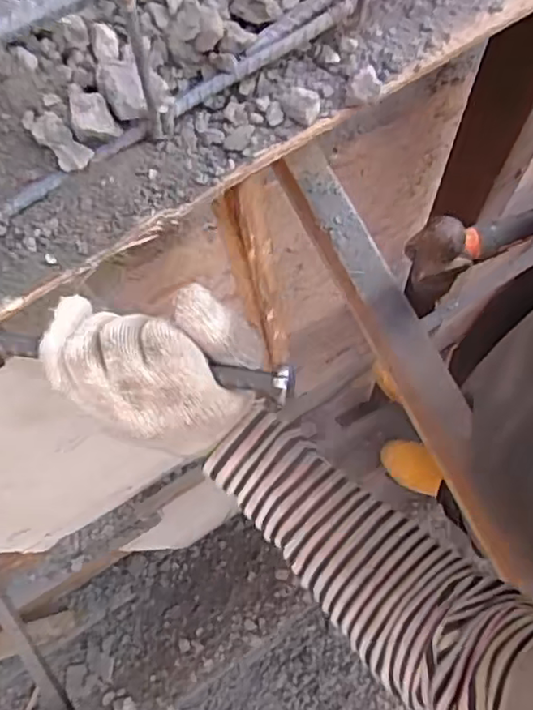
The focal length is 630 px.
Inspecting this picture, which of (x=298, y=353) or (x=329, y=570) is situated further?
(x=298, y=353)

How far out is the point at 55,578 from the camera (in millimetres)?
1497

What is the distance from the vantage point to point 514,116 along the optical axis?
3.774 ft

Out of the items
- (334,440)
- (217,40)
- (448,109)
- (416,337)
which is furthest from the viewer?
(334,440)

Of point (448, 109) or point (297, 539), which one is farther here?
point (448, 109)

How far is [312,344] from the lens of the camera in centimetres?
145.7

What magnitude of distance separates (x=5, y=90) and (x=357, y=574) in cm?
38.4

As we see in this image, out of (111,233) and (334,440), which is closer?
(111,233)

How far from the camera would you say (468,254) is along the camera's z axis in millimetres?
486

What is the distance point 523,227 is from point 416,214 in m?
0.89

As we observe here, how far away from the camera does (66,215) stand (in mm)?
450

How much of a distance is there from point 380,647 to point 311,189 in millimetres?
415

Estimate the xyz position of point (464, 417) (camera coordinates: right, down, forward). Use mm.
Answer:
(172, 54, 535)

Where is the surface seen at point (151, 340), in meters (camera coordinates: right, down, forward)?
(-0.060, -0.007, 0.340)

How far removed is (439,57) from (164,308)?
699mm

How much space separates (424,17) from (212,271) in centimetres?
64.9

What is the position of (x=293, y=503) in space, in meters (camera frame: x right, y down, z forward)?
(0.018, 0.098, 0.412)

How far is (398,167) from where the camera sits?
118.7 centimetres

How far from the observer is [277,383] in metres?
0.35

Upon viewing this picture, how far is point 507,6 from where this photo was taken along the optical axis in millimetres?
492

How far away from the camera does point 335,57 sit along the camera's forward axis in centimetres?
48.3

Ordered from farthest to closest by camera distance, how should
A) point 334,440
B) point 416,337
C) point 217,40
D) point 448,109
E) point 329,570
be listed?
point 334,440, point 448,109, point 416,337, point 217,40, point 329,570
